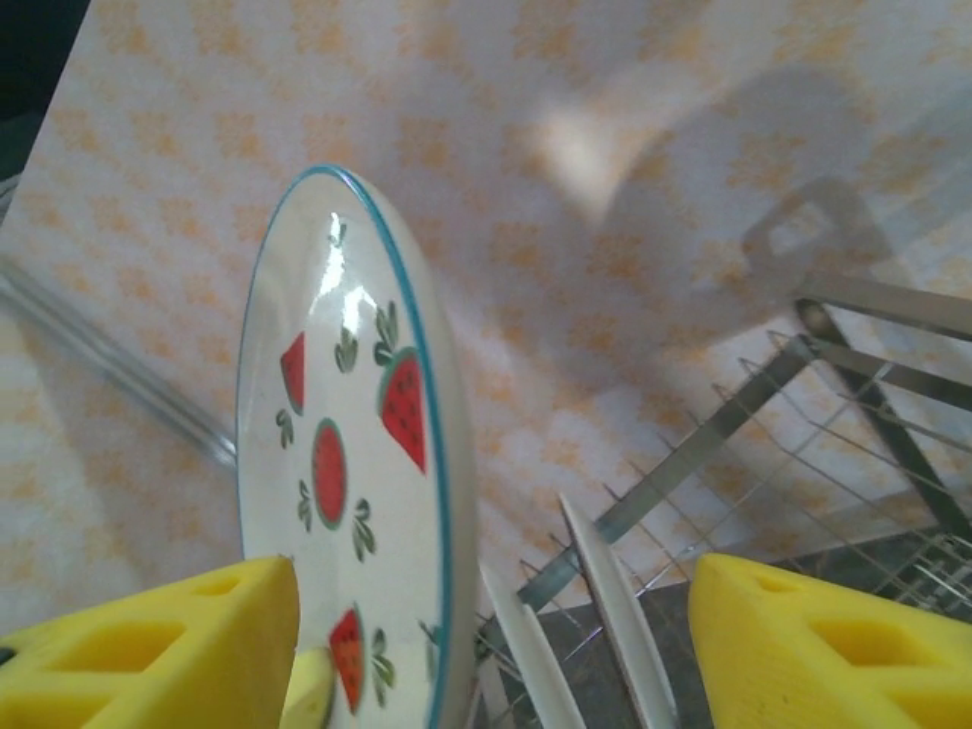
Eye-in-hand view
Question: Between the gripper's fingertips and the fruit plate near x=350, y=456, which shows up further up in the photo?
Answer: The fruit plate near x=350, y=456

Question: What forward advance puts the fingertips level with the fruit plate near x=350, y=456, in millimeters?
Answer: 99 millimeters

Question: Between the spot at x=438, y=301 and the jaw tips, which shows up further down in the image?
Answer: The jaw tips

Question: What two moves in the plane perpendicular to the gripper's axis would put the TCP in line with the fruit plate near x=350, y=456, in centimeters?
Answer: Left 4.9 centimeters, then down 4.6 centimeters

